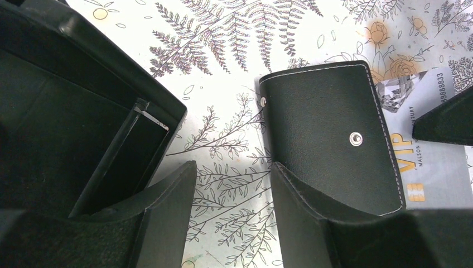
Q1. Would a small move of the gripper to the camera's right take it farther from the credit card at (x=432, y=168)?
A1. no

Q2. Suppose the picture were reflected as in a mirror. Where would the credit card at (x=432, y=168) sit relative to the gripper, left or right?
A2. left

